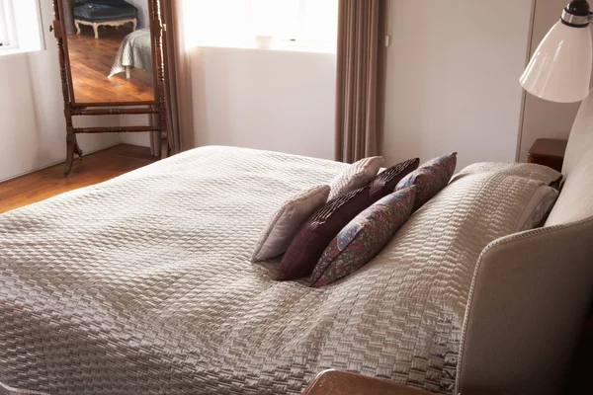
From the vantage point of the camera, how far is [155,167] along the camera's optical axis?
2.71 metres

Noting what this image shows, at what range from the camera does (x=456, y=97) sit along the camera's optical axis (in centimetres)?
375

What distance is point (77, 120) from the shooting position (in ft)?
15.4

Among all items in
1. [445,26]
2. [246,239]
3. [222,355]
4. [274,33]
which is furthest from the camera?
[274,33]

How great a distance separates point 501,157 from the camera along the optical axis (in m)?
3.70

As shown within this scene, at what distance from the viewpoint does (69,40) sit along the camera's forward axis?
414cm

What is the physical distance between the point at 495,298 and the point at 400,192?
0.68 meters

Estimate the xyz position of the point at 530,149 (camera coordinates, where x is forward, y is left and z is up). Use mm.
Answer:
(2791, -1065, 218)

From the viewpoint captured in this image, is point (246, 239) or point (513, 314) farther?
point (246, 239)

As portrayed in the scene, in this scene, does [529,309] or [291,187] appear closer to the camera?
[529,309]

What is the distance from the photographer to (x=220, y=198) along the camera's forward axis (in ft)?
7.63

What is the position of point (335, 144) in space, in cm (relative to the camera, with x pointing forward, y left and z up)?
(406, -26, 35)

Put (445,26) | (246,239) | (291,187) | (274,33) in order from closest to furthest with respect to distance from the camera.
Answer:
(246,239) → (291,187) → (445,26) → (274,33)

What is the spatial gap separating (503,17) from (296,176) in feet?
5.82

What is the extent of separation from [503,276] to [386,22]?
297 cm

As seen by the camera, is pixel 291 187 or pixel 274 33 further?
pixel 274 33

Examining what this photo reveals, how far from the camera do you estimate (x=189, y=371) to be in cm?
145

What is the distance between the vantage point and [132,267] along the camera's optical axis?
5.81 feet

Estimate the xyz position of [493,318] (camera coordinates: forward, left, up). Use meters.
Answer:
(1.13, -0.36, -0.22)

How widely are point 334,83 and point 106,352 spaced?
9.59ft

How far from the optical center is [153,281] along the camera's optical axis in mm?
1688

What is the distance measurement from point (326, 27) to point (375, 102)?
0.66 meters

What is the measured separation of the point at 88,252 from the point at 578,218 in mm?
1349
